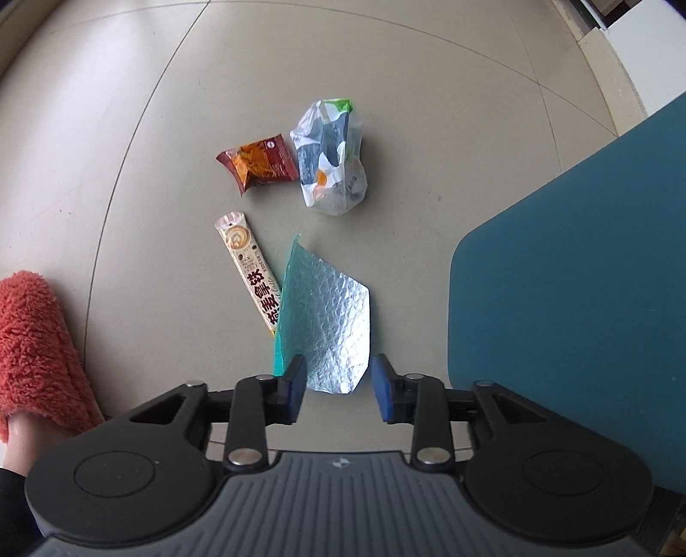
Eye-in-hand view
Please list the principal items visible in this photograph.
Wrappers, stick sachet, silvery sheet, gripper, fuzzy red fabric
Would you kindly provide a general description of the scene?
Several pieces of packaging lie on a pale floor with curved and straight dark lines. A large dark teal surface occupies the right side, and fuzzy red fabric beside some bare skin appears at the left. A dark mechanical gripper extends into view from the bottom.
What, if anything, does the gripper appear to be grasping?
The gripper's jaws are open and do not appear to be grasping anything.
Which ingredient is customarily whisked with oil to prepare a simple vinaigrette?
Vinegar
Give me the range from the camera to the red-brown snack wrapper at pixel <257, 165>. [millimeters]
Approx. 286 millimetres.
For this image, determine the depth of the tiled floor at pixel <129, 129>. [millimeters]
Approx. 292 millimetres.
